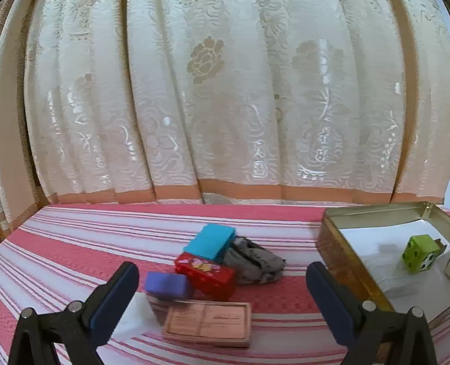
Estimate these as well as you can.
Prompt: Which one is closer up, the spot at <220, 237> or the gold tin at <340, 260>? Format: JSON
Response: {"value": "gold tin at <340, 260>"}

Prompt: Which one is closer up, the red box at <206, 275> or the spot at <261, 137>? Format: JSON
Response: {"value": "red box at <206, 275>"}

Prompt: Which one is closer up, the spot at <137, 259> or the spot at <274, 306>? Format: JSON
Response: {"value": "spot at <274, 306>"}

